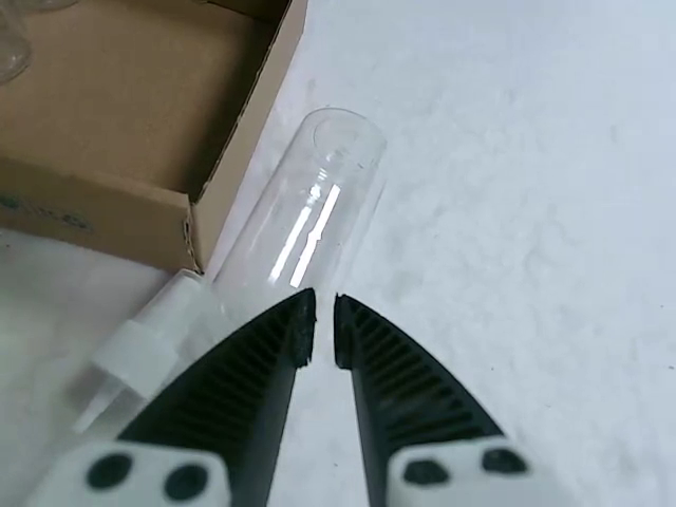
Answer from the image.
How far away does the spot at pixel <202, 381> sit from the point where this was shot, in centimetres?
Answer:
9.8 centimetres
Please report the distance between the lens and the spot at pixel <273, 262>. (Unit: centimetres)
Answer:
18.6 centimetres
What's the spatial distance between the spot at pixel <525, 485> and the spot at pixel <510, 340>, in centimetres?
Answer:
12.5 centimetres
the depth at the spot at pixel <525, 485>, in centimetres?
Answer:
7.3 centimetres
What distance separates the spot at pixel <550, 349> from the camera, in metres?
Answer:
0.194 metres
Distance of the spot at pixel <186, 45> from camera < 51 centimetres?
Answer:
yes
